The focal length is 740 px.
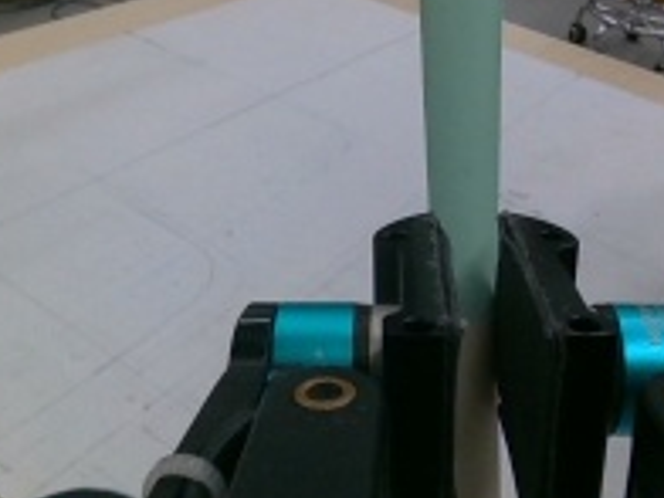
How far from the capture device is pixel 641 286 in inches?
13.11

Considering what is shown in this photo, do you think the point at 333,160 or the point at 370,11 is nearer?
the point at 333,160

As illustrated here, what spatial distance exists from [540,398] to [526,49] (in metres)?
0.54

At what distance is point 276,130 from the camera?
1.385 ft

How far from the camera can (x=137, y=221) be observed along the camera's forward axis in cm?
34.5

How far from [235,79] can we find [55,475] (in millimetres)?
290

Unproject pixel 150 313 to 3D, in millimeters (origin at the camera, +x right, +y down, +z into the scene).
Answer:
(-71, 25, 299)

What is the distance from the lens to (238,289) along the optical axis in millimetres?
313

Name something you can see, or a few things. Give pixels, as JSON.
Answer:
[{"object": "utensil", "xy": [459, 42]}]

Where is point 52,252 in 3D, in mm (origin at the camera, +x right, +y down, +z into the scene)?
(-118, 1, 323)

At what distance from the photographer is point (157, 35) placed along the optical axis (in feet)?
1.68

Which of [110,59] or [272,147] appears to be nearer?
[272,147]

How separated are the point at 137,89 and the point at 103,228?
0.451 ft

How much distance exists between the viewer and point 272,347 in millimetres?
81

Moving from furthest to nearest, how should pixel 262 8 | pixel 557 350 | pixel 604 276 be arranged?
pixel 262 8
pixel 604 276
pixel 557 350

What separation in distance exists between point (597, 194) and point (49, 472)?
0.980 feet

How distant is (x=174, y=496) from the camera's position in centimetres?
6.3

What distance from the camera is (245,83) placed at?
465 millimetres
